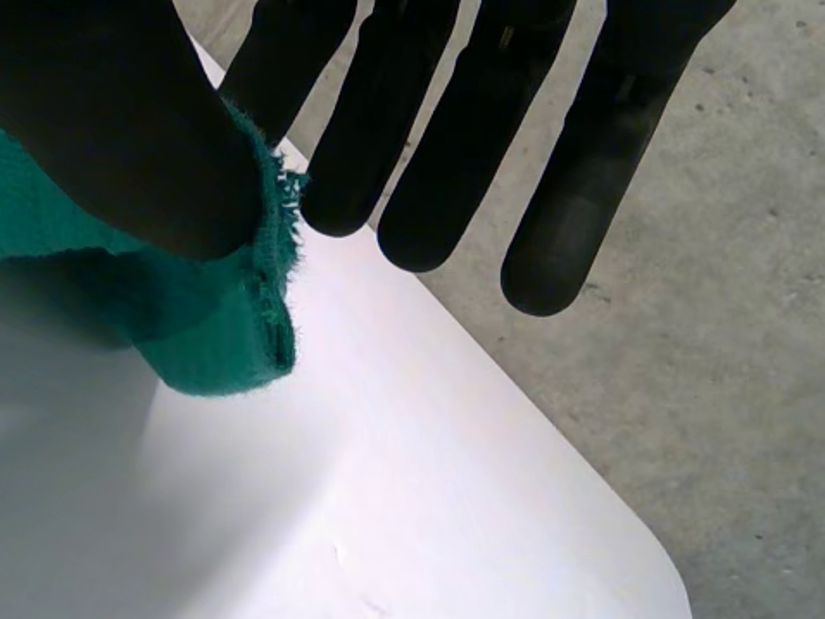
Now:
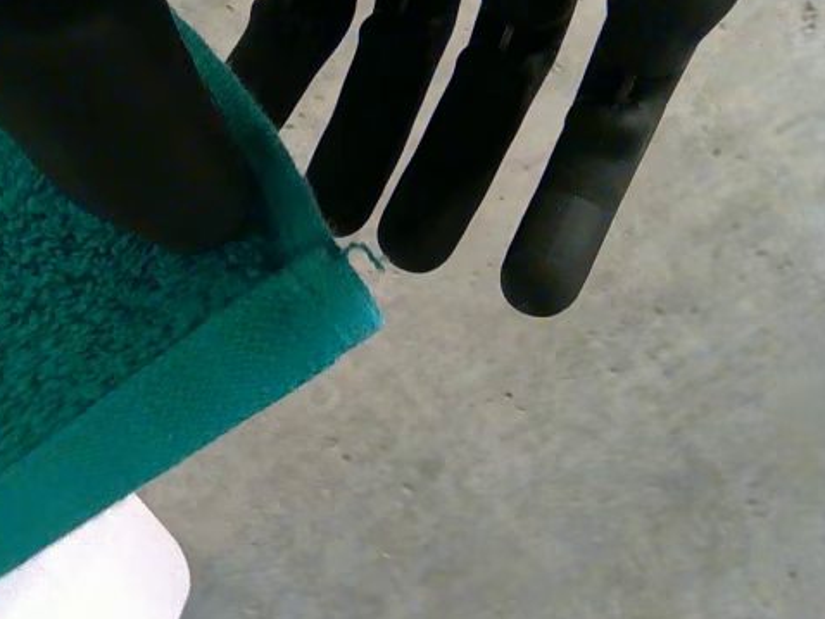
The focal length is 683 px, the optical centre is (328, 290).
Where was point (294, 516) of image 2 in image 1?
[819, 501]
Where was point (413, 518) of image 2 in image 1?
out of view
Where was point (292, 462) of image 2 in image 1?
[816, 430]
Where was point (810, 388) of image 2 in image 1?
out of view
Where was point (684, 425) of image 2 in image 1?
out of view
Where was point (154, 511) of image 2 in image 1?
[618, 493]
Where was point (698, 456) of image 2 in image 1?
out of view
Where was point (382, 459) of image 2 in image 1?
out of view
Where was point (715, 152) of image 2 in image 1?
out of view
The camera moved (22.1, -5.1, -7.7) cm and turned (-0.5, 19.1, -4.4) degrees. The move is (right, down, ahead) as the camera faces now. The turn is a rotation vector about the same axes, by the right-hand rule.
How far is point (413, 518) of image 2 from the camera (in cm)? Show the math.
In image 1: out of view, so can't triangulate
Depth by eye ≈ 71.3 cm
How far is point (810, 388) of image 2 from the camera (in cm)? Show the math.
In image 1: out of view, so can't triangulate
Depth by eye ≈ 64.7 cm
